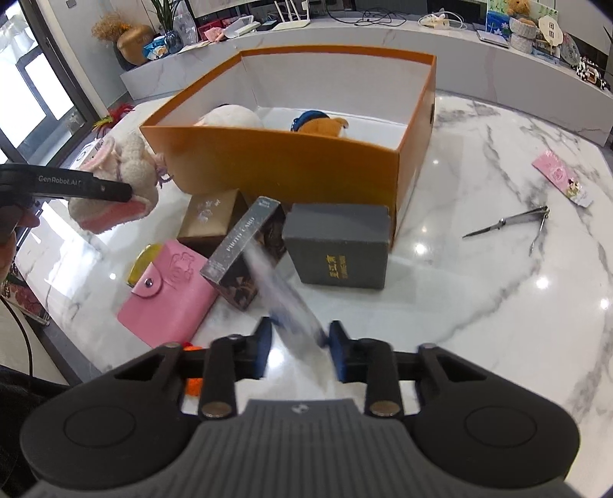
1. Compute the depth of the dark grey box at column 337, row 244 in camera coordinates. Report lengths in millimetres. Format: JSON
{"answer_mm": 191}
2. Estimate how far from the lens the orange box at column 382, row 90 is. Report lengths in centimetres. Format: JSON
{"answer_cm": 31.8}
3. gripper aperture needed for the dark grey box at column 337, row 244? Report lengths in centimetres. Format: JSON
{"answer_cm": 7.1}
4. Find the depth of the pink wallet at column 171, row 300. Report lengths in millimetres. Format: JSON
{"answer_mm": 245}
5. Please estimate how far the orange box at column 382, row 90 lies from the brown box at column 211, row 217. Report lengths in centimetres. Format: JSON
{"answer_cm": 26.7}
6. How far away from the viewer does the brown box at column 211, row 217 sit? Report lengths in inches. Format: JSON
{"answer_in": 10.4}
